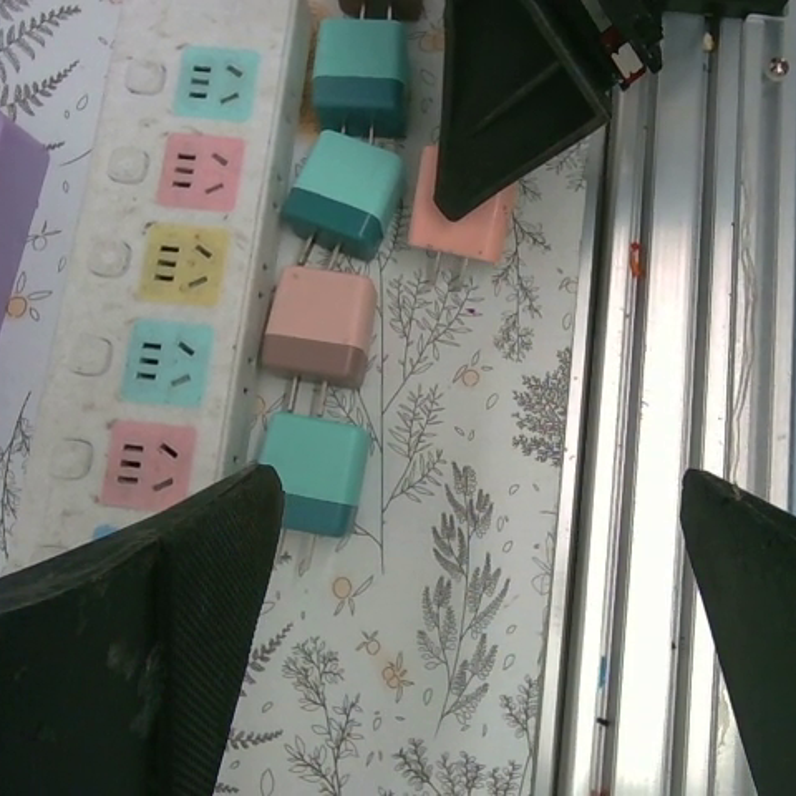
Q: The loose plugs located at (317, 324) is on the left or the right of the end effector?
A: left
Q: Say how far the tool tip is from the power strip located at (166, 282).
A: 187 mm
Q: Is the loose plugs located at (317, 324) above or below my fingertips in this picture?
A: above
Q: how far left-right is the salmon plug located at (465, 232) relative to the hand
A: left: 7 mm
